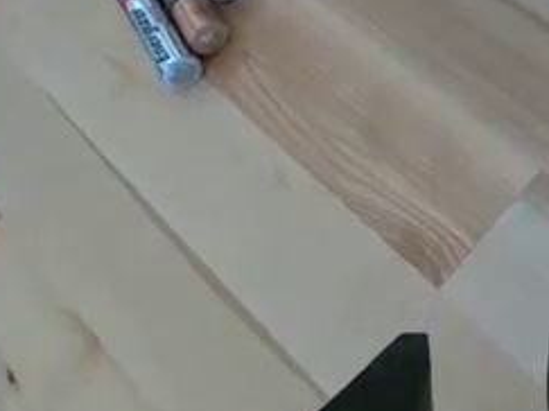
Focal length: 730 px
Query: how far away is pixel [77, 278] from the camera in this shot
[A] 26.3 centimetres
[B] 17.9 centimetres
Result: [A] 26.3 centimetres
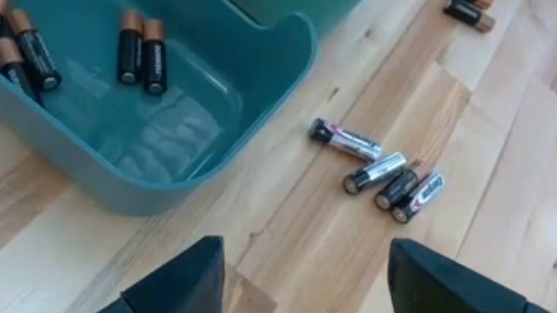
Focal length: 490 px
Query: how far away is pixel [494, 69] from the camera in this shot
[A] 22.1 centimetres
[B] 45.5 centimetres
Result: [B] 45.5 centimetres
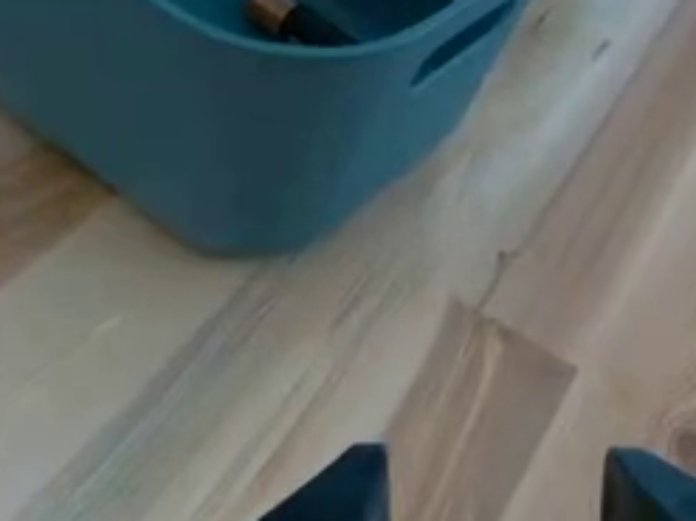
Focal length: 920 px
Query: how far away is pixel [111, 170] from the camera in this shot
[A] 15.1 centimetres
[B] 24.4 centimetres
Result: [B] 24.4 centimetres
